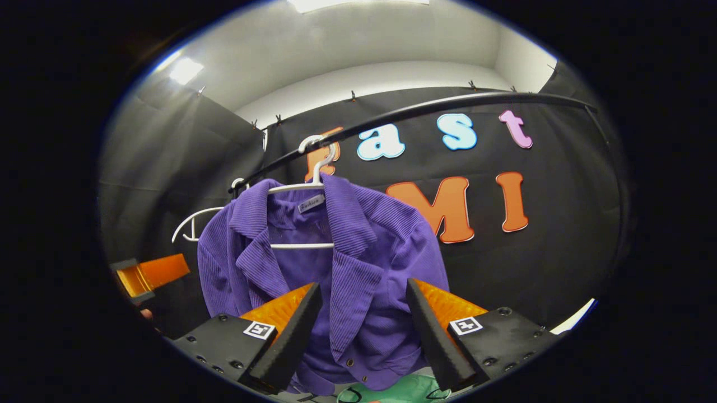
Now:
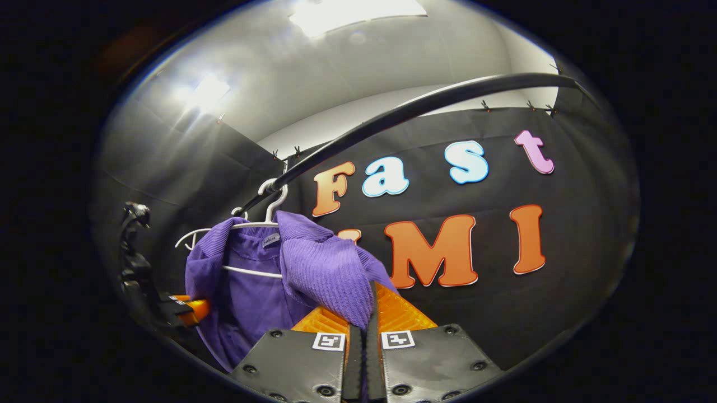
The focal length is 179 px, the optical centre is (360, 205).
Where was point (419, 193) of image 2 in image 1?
[415, 157]
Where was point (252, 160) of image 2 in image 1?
[232, 132]
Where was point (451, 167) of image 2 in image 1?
[444, 134]
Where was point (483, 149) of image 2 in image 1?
[471, 122]
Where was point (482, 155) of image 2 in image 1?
[470, 127]
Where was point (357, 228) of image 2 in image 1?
hidden
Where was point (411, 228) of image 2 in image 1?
[412, 188]
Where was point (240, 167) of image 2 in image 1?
[220, 141]
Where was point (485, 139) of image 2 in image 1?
[473, 114]
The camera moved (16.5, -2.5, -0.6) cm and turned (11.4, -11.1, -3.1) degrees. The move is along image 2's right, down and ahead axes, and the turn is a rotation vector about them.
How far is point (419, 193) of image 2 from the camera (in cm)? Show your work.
In image 1: (415, 157)
Lens distortion: too large to triangulate
Depth by eye ≈ 79.6 cm
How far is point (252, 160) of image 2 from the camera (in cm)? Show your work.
In image 1: (232, 132)
Lens distortion: too large to triangulate
Depth by eye ≈ 106.1 cm
